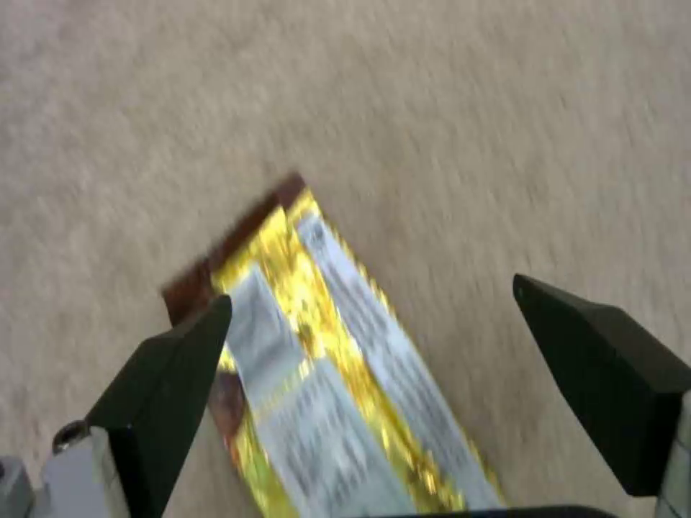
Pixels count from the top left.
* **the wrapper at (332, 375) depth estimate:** 13cm
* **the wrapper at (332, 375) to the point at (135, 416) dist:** 7cm
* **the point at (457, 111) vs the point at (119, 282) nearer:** The point at (119, 282)
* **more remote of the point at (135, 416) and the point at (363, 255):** The point at (363, 255)
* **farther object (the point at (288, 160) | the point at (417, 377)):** The point at (288, 160)
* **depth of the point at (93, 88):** 18cm
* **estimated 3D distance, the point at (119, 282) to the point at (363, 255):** 10cm
